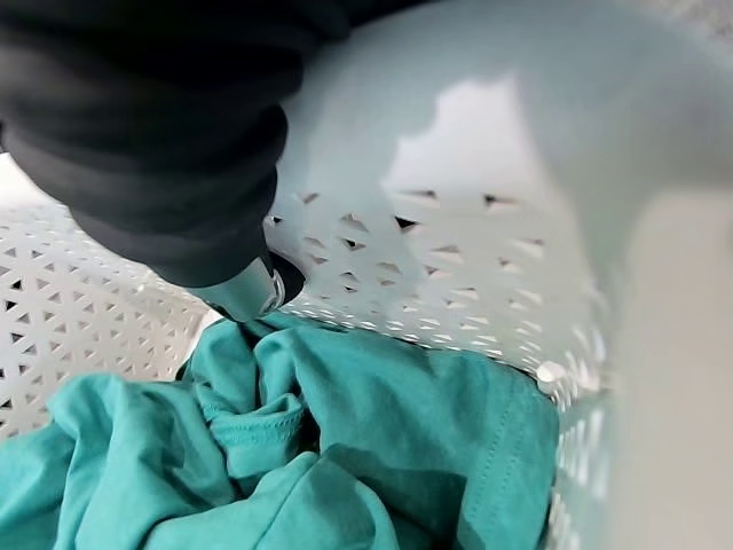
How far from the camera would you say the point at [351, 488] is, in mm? 120
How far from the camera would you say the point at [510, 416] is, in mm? 130
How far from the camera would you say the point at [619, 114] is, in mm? 46
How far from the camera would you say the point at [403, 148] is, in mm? 61
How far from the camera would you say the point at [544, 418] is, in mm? 127
